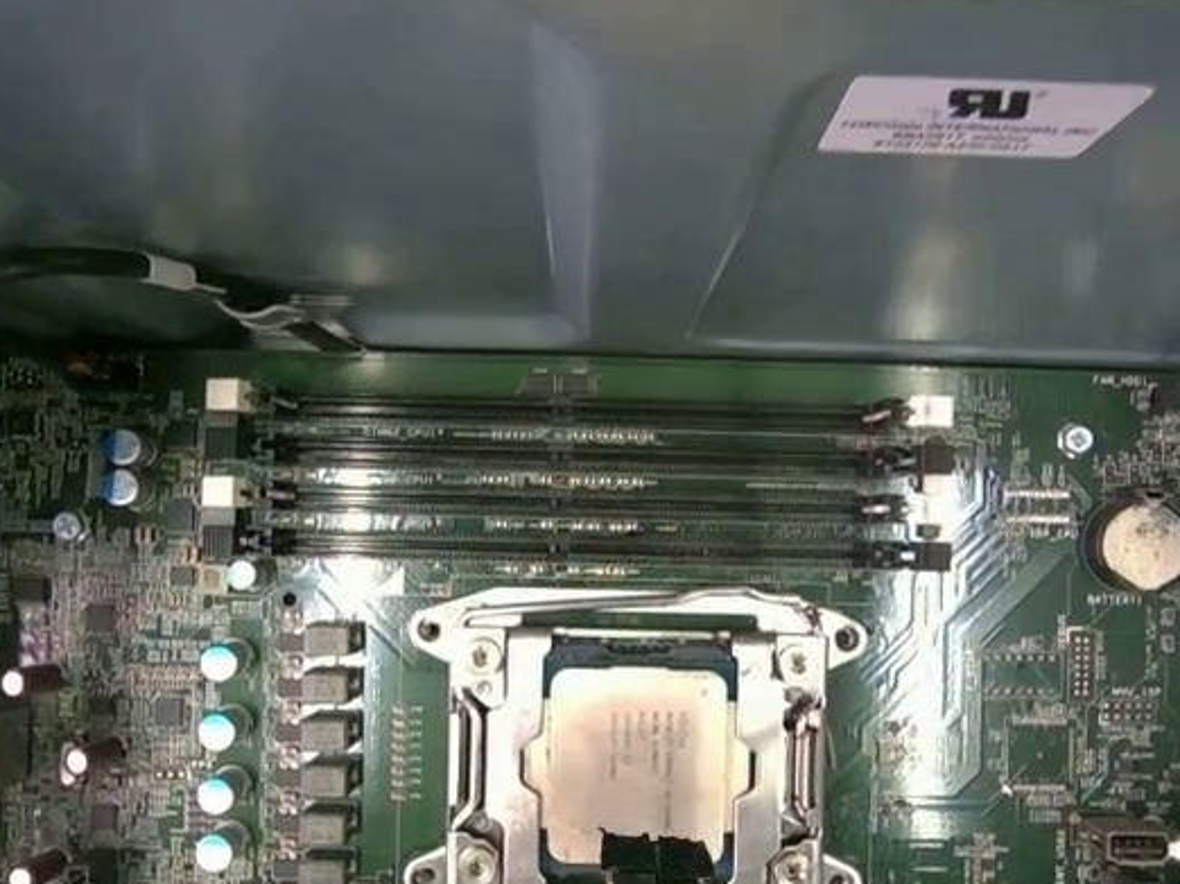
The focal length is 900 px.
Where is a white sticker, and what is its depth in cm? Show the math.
Pixel: (889, 114)
Endpoints: (838, 114), (1120, 121)
Apparent size = √((1120 − 838)² + (121 − 114)²) = 282 px
True size ≈ 3.0 cm
Distance from the camera = focal length × true size ÷ apparent size = 900 × 3.0 ÷ 282 = 9.6 cm
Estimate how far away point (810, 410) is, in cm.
20.3
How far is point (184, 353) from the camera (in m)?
0.205
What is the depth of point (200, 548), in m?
0.204
